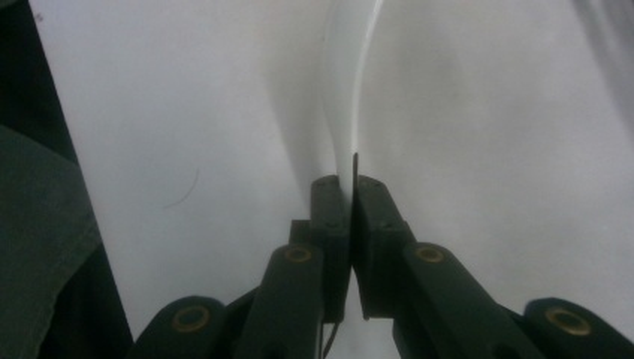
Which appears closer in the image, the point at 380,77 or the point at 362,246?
the point at 362,246

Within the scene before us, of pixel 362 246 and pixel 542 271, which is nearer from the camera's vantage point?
pixel 362 246

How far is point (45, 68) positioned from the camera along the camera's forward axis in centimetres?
18.5

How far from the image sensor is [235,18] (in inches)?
5.31

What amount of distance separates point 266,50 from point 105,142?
2.94 inches

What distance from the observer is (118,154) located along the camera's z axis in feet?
0.420

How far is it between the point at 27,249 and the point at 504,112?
24.2 cm

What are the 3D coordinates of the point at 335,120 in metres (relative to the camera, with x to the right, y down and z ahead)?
(0.006, -0.017, 0.096)

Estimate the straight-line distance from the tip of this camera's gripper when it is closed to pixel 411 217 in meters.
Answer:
0.037

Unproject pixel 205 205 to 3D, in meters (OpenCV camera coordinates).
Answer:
(-0.044, 0.010, 0.128)

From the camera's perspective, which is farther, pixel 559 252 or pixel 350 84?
pixel 559 252

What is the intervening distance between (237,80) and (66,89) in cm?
6.7

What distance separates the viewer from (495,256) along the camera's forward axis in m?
0.133

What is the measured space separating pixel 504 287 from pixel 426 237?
0.038 metres

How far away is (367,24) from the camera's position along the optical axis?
0.081 meters

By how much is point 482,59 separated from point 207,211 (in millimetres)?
132

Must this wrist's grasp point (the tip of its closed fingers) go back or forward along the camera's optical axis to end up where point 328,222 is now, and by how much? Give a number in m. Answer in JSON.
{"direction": "back", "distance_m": 0.035}

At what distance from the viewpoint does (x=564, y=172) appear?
0.137 metres

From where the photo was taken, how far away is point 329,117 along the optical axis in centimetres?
10.1

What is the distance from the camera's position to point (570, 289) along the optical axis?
0.134m

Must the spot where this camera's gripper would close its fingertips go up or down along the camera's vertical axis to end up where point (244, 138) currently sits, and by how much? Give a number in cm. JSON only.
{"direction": "up", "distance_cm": 2.3}

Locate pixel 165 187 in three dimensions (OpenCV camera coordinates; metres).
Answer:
(-0.060, 0.003, 0.128)

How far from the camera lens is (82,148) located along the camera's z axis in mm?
127

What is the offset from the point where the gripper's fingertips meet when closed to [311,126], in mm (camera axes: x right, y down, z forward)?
(-11, -28, 21)

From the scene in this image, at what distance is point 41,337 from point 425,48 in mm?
234
